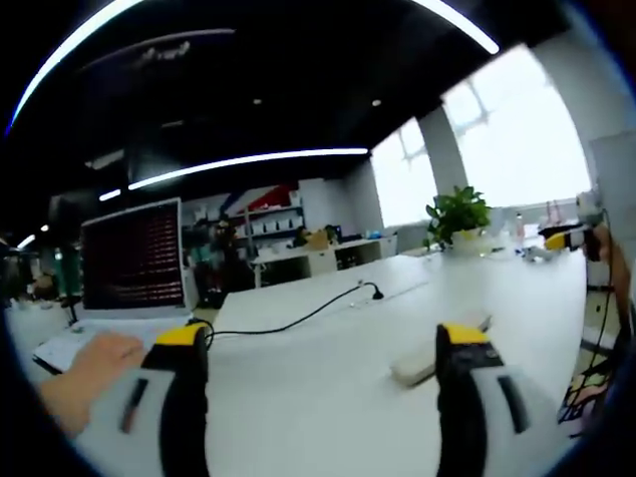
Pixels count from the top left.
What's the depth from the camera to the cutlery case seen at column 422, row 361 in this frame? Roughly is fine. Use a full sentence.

Relative to the camera, the cutlery case seen at column 422, row 361 sits at a depth of 26 cm.

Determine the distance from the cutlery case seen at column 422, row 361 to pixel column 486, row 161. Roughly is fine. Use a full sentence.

Between the cutlery case seen at column 422, row 361 and pixel column 486, row 161, the distance is 268 cm.

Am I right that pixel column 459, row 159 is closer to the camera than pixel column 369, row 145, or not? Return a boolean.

true

